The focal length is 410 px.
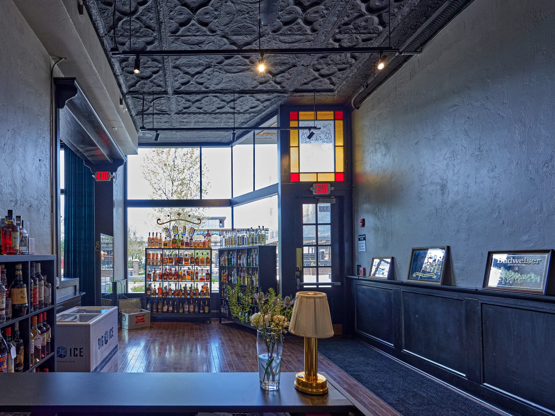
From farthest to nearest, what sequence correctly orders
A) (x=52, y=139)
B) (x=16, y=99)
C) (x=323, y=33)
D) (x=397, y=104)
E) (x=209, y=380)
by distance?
(x=397, y=104) > (x=323, y=33) > (x=52, y=139) > (x=16, y=99) > (x=209, y=380)

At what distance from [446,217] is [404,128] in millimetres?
1589

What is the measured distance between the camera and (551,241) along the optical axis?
3.56 m

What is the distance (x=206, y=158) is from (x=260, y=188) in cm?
206

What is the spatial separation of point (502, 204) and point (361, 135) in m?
3.63

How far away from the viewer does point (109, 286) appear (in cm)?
814

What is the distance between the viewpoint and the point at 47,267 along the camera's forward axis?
115 inches

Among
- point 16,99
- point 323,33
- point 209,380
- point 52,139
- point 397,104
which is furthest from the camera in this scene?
point 397,104

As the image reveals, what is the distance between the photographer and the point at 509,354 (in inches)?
152

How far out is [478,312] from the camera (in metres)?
4.24

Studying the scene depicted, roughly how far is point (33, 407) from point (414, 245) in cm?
503

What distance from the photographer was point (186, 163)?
10.2m

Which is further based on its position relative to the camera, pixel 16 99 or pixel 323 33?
pixel 323 33

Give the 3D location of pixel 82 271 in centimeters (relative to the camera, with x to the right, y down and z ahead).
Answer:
(-354, 115, 735)

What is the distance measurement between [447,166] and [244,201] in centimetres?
543

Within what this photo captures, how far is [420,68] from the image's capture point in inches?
219

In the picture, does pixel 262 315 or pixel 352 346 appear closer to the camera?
pixel 262 315

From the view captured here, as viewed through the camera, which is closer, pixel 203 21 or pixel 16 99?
pixel 16 99

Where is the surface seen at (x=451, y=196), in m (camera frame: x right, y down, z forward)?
(2.02, -0.14, 4.91)

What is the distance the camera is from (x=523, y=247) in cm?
383

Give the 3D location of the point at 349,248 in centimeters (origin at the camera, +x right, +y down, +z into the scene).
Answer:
(132, 75, 768)

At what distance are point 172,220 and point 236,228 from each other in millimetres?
1500

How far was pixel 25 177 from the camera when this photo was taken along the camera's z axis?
3448 millimetres
